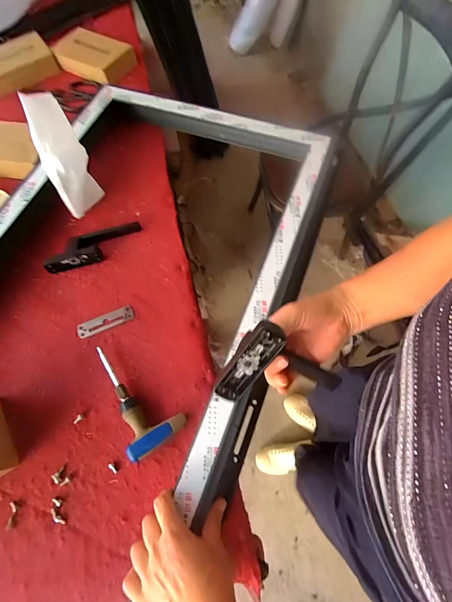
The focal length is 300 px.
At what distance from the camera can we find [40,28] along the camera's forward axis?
3.391ft

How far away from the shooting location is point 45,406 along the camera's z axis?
467mm

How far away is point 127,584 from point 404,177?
1.594 m

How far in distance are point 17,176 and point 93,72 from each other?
354 mm

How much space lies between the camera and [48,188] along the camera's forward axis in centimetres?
57.1

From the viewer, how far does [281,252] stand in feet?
1.610

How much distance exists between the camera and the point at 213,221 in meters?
2.227

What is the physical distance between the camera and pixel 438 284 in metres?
0.331

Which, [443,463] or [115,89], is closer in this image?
[443,463]

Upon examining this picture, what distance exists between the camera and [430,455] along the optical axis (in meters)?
0.166

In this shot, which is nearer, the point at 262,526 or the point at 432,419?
the point at 432,419

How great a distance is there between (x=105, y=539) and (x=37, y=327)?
345 millimetres

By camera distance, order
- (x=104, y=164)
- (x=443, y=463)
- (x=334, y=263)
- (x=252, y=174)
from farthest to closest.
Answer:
1. (x=252, y=174)
2. (x=334, y=263)
3. (x=104, y=164)
4. (x=443, y=463)

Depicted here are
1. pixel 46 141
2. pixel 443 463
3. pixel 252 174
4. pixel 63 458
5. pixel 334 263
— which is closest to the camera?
pixel 443 463

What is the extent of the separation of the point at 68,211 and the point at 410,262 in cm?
59.0

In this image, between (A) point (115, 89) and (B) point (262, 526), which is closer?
(A) point (115, 89)

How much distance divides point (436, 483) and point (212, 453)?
0.272 metres

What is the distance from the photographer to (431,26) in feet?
3.085

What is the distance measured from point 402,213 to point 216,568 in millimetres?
1623

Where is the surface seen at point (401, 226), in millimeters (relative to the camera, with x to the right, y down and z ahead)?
(880, -375, 1500)

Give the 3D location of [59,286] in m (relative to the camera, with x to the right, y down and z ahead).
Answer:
(-0.308, -0.027, 0.554)

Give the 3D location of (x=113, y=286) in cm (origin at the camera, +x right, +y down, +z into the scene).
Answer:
(-20.5, -2.6, 54.6)

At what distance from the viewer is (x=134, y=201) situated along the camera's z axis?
625 mm
